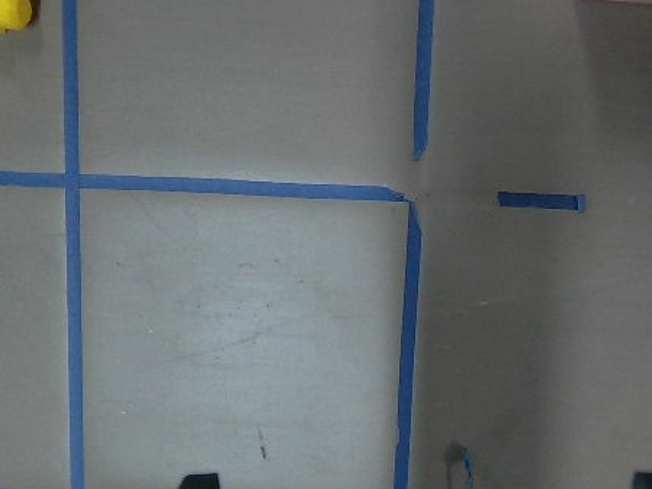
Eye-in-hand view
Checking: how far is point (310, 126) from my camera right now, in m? roughly 0.463 m
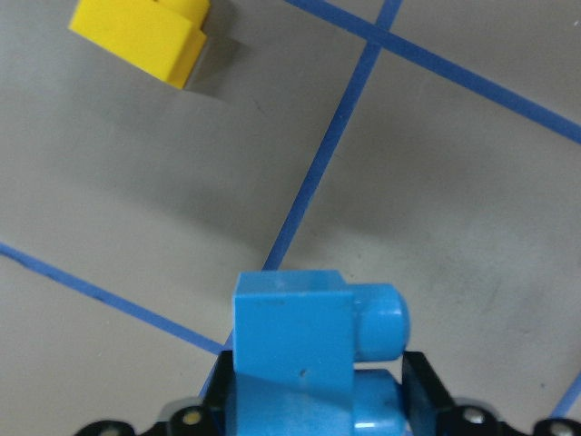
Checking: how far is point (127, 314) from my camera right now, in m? roughly 0.304 m
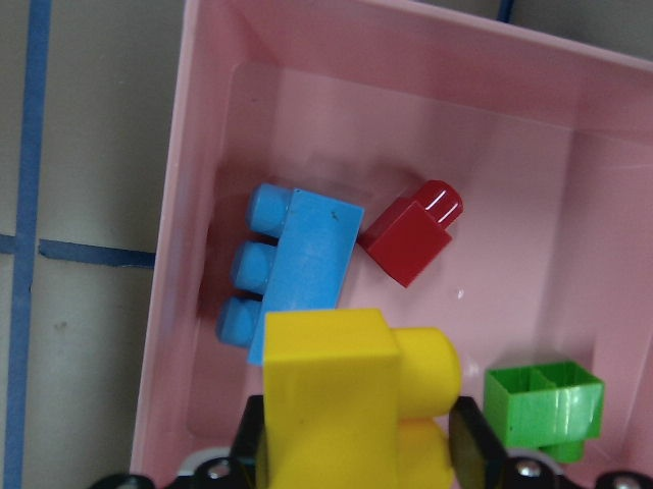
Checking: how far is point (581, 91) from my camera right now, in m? roughly 0.231 m
